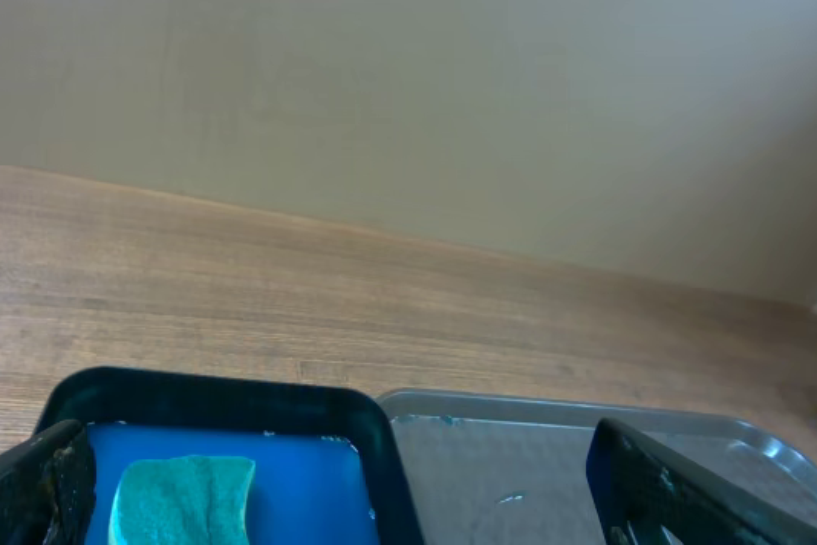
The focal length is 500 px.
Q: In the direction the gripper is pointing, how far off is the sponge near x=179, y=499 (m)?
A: About 0.088m.
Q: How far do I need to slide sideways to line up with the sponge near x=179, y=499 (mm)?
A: That's 75mm left.
